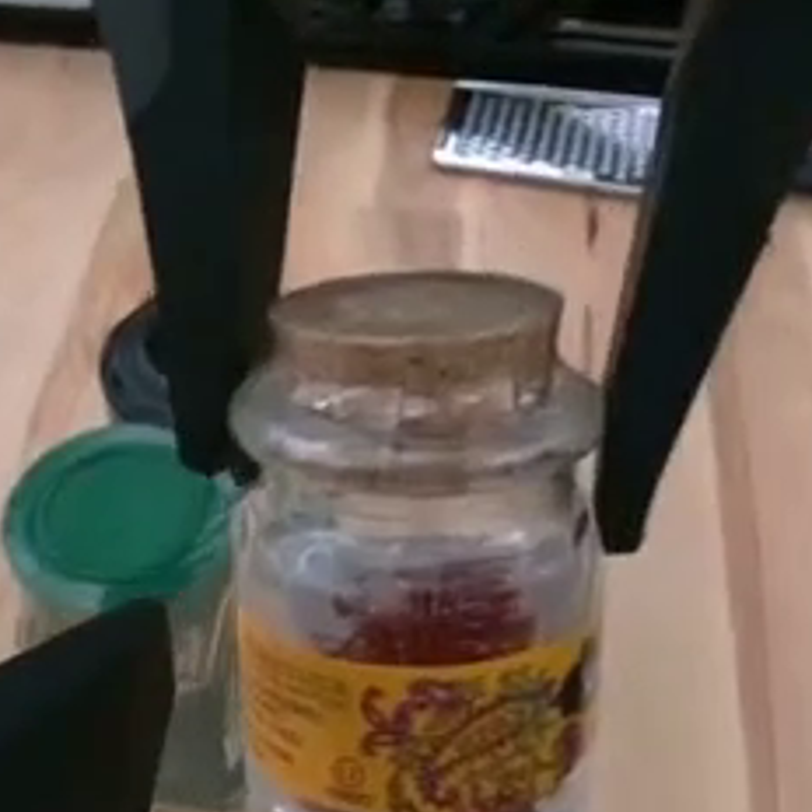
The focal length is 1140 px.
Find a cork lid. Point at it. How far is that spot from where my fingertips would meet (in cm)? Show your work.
Where the fingertips would meet: pixel (544, 653), depth ≈ 11.0 cm
Cork lid: pixel (418, 330), depth ≈ 10.7 cm
Ahead = object depth − fingertip depth = 10.7 − 11.0 = -0.3 cm
Right of the fingertips ≈ -1.2 cm
Down from the fingertips ≈ -3.1 cm
Total distance = √(ahead² + right² + down²) = √((-0.3)² + (-1.2)² + (-3.1)²) = 3.3 cm
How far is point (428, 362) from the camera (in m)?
0.105
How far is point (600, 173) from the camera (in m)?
0.454
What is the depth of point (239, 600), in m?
0.120
